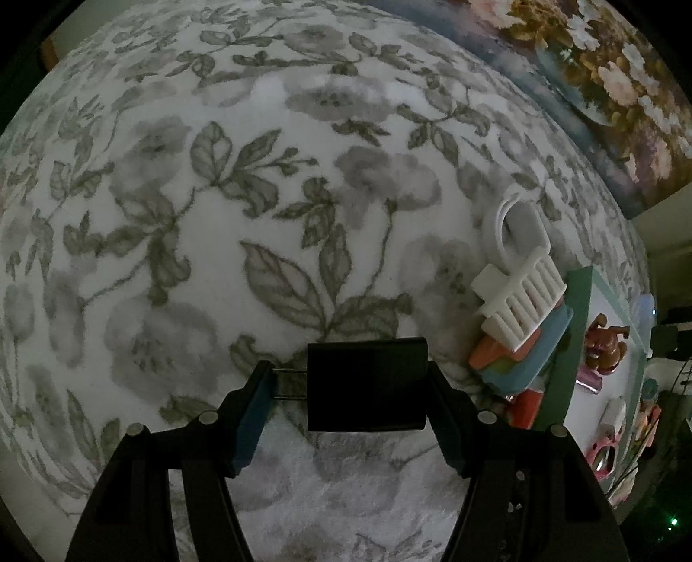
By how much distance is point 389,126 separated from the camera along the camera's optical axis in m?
0.154

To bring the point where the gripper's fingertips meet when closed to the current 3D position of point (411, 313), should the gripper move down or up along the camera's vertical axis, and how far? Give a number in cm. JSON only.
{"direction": "up", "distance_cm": 2.6}

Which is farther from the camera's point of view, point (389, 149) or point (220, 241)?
point (389, 149)

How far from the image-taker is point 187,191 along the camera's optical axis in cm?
12.0

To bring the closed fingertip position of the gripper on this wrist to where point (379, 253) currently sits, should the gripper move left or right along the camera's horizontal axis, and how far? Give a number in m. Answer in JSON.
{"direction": "right", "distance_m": 0.019}

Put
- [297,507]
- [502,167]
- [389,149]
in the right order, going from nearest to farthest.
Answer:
[297,507], [389,149], [502,167]

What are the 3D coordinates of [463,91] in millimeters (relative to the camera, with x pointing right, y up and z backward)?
(116, 200, -181)

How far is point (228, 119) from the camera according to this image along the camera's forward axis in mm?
129

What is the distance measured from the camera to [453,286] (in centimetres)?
14.9

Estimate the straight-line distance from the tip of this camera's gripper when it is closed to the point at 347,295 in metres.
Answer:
0.035

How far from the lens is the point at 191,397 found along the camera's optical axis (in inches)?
4.33

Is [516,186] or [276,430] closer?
[276,430]

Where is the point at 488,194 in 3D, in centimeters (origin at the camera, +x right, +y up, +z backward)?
(10.6, 7.5, -16.5)

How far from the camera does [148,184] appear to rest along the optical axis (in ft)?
0.376

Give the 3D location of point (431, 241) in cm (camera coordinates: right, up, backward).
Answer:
(5.1, 3.3, -14.9)

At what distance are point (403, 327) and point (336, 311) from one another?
0.123ft

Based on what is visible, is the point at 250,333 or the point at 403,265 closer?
the point at 250,333

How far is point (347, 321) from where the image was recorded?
0.132 metres

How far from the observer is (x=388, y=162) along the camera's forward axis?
0.490ft

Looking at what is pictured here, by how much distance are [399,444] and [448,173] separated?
17.5 cm

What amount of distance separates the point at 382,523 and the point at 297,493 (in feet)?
0.203

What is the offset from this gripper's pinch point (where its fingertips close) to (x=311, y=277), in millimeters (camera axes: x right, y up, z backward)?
(-16, 44, -1)

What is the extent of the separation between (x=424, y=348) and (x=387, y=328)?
34 millimetres

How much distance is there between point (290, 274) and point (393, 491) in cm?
13.9

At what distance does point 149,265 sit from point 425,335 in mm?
155

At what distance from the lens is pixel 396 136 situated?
154 millimetres

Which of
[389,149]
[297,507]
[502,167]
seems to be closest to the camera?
[297,507]
